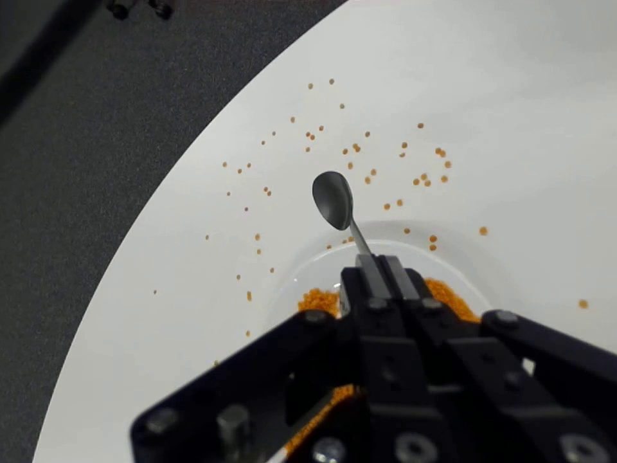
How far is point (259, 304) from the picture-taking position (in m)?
0.375

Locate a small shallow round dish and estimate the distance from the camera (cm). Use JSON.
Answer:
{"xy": [324, 270], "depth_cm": 33.5}

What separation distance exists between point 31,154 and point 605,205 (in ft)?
9.351

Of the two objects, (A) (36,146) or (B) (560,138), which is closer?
(B) (560,138)

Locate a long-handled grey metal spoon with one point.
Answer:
[331,200]

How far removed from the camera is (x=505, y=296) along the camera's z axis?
0.273 m

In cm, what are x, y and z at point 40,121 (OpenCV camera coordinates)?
(-155.5, -63.6, 249.0)

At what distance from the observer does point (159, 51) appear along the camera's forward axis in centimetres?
194.3

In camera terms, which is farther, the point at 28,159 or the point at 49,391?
the point at 28,159

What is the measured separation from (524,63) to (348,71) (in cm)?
13.8

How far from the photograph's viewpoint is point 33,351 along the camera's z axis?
6.493 ft

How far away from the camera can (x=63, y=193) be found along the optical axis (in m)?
2.153

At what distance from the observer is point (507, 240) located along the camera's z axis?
0.280 meters

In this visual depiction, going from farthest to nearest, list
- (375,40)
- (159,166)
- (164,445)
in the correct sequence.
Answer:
(159,166)
(375,40)
(164,445)

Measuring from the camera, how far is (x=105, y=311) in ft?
1.616

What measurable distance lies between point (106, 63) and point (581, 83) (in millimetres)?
2390

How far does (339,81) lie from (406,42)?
0.062 m

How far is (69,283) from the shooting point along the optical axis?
1937 mm

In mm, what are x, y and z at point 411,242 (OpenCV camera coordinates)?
(72, 7, 313)
